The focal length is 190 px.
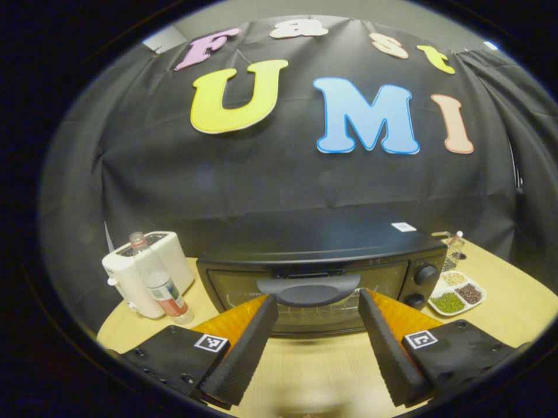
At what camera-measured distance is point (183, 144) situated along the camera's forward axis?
1.767 ft

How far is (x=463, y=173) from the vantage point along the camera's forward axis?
1.464ft

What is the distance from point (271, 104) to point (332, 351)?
711 millimetres

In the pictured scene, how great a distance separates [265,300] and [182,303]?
30.3cm

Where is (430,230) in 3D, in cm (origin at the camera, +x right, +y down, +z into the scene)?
(54.7, 9.0, 50.6)

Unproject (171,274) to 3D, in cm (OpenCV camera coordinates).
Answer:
(-27.8, 17.9, 38.1)

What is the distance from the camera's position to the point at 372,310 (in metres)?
0.095

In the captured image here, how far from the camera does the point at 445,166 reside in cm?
46.0

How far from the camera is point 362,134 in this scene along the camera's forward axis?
490 millimetres

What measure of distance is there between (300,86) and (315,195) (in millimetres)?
422

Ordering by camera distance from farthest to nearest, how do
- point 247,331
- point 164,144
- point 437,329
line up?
1. point 164,144
2. point 247,331
3. point 437,329

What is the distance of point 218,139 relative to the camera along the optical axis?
0.527m

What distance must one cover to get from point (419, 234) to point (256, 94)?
2.050 feet

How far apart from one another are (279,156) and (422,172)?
48.0 centimetres

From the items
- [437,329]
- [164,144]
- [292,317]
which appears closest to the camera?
[437,329]

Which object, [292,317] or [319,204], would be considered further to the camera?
[319,204]

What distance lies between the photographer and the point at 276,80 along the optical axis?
48.7 cm

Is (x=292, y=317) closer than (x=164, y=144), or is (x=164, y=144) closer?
(x=292, y=317)

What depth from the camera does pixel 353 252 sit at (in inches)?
8.26

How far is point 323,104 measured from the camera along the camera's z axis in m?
0.486

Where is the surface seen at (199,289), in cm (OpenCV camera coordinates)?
(-23.1, 24.8, 43.9)

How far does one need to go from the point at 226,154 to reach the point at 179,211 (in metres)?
0.272

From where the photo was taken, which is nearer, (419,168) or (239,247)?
(239,247)
